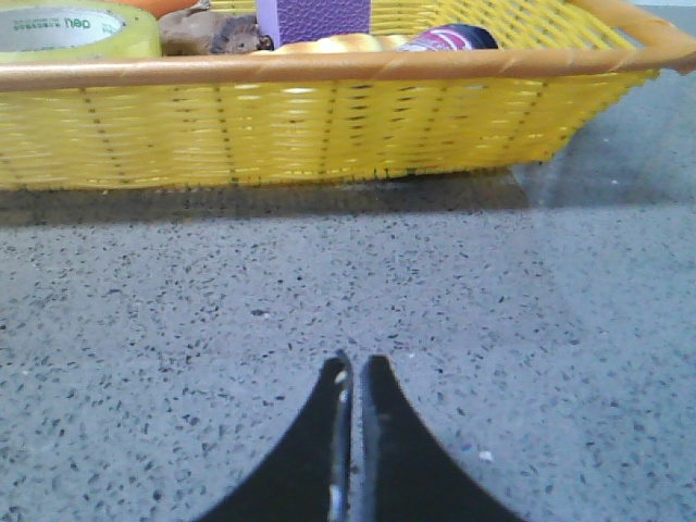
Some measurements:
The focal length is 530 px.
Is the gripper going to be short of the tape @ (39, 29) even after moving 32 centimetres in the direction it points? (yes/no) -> no
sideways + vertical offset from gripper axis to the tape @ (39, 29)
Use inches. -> left by 6.6, then up by 3.2
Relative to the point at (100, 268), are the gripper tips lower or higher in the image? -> lower
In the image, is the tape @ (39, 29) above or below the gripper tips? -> above
